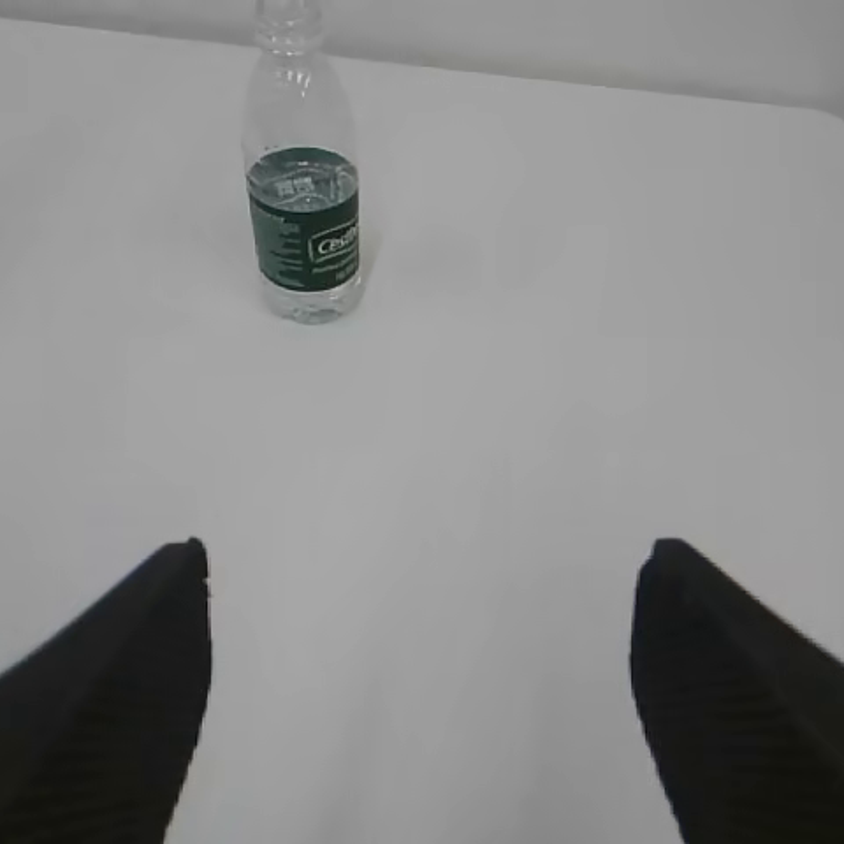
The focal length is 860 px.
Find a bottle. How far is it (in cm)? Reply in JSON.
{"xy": [299, 136], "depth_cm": 42.2}
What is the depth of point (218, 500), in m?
0.419
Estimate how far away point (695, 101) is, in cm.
68.9
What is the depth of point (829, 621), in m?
0.389
